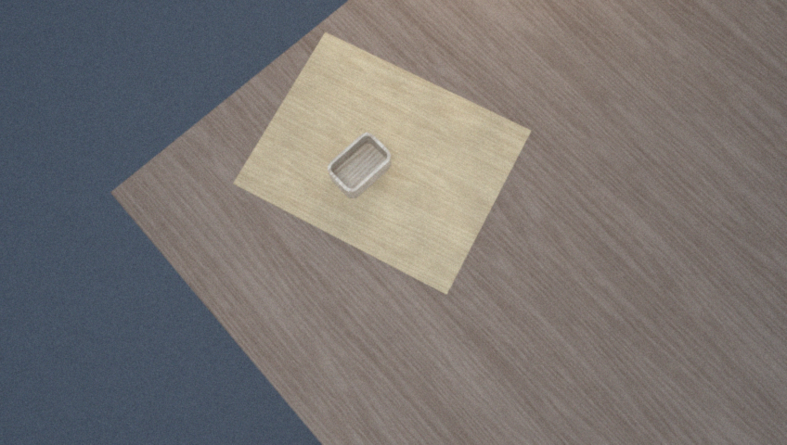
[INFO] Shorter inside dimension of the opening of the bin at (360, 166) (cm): 4.8
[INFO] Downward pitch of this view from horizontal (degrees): 76
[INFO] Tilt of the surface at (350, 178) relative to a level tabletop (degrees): 0
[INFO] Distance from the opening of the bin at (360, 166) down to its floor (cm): 3.1
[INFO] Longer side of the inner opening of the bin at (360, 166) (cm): 7.6
